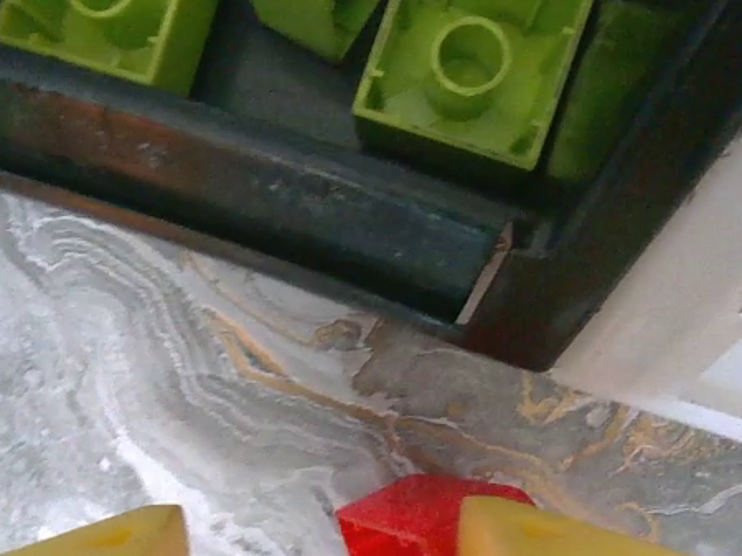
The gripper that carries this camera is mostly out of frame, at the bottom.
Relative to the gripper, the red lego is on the right.
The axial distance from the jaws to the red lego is 9 millimeters.
